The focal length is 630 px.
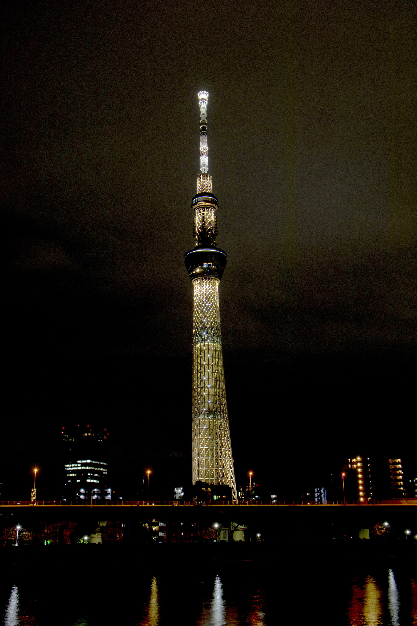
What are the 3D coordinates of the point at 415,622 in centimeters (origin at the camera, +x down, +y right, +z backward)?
(2494, 1673, -5056)

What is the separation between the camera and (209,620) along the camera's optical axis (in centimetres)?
5166

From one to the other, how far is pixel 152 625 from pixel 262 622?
886cm

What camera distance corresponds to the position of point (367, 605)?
5841 cm

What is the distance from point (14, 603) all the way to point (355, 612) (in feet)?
106

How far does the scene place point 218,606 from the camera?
2285 inches

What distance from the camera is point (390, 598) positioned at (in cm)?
6194

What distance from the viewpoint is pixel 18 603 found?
60.3 meters

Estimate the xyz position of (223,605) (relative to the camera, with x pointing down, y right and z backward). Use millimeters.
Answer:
(27391, 1443, -58812)

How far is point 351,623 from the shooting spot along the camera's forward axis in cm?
5019

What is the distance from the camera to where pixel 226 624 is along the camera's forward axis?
49875mm

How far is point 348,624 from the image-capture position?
163 feet

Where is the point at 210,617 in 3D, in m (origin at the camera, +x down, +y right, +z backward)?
(25.75, 0.13, -53.06)

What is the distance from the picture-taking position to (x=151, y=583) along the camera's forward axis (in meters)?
75.7

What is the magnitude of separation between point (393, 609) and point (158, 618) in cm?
2107
